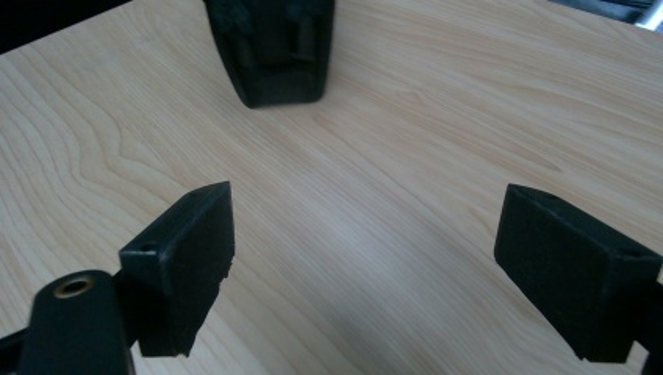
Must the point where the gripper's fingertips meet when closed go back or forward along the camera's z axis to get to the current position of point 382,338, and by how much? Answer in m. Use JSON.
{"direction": "forward", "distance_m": 0.034}

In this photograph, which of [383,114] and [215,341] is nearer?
[215,341]

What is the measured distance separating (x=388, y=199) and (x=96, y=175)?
179mm

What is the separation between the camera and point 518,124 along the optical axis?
0.718ft

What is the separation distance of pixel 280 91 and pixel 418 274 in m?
0.15

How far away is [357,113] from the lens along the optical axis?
0.23m

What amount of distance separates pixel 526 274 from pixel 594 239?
2.2 centimetres

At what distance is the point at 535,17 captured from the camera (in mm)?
295

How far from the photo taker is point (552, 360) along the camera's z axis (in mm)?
138

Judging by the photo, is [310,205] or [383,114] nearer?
[310,205]

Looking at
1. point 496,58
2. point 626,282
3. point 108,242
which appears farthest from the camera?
point 496,58

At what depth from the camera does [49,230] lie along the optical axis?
7.36 inches

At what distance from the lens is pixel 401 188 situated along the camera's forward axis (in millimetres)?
192

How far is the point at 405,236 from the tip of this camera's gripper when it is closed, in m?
0.07

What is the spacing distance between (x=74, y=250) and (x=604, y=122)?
1.056 feet

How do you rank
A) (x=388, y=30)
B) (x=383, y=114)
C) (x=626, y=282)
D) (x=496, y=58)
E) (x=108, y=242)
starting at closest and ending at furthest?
(x=626, y=282)
(x=108, y=242)
(x=383, y=114)
(x=496, y=58)
(x=388, y=30)

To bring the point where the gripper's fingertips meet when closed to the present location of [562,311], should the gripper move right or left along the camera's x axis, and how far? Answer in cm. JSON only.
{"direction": "right", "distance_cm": 4.2}

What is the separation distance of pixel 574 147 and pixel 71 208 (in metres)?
0.30

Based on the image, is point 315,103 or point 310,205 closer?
point 310,205

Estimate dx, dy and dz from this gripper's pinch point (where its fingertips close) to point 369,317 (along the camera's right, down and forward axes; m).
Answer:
(0.008, 0.052, 0.039)

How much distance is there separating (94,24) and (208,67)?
153 mm

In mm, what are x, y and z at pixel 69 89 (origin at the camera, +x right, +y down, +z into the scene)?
(-204, -76, 263)

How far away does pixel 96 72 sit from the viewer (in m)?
0.28

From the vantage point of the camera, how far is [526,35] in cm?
27.9

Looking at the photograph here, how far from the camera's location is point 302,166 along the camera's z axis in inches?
8.10

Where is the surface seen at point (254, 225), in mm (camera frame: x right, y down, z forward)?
(-41, 21, 182)

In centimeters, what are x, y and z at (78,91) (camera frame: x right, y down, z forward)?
(-19.6, -7.4, 26.2)
